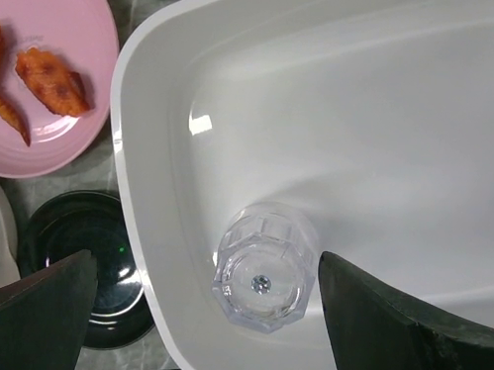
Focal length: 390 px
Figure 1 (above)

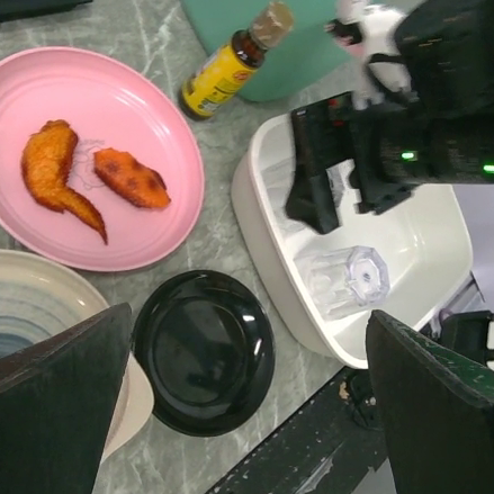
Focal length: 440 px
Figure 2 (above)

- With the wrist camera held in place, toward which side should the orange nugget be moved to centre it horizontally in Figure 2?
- Right.
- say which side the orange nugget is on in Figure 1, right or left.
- Left.
